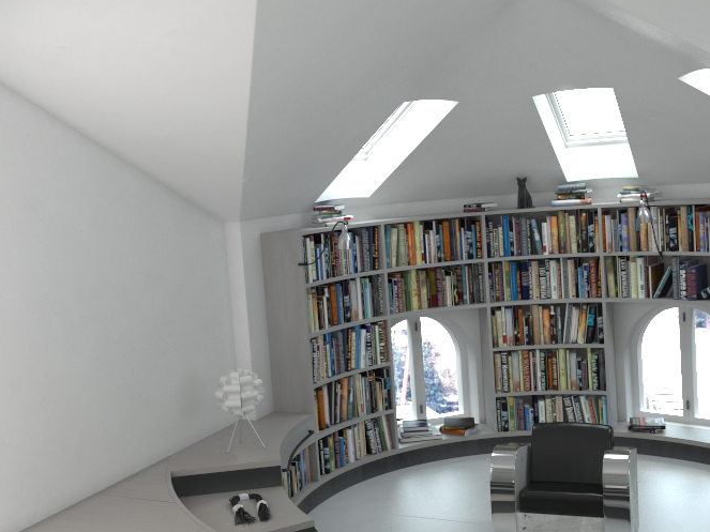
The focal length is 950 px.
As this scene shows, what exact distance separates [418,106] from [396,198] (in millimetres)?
994

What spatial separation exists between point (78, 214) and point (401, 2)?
2.20 m

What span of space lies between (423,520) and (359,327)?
162 centimetres

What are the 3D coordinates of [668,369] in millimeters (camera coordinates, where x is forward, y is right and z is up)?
(29212, 9443, -3129)

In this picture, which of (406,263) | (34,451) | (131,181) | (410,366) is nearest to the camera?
(34,451)

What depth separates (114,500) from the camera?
5.39m

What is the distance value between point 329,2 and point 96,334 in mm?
2468

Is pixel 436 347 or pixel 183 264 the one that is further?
pixel 436 347

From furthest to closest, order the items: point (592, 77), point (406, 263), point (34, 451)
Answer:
point (406, 263), point (592, 77), point (34, 451)

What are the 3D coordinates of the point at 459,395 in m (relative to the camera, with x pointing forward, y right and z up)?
(17.13, 1.87, -2.32)

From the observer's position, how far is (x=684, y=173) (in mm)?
7609

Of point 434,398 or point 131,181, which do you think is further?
point 434,398

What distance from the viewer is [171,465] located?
237 inches

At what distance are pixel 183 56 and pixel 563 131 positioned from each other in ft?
14.0

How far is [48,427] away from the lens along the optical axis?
205 inches

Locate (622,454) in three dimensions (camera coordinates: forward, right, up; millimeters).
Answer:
(5806, 1604, -1131)

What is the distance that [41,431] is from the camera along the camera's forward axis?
5143 millimetres

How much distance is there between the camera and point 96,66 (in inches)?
183

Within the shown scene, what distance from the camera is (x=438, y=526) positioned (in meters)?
6.59

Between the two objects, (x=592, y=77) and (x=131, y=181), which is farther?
(x=592, y=77)

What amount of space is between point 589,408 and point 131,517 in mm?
4328

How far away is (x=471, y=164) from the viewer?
7.80 metres

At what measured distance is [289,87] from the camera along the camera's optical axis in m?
5.05
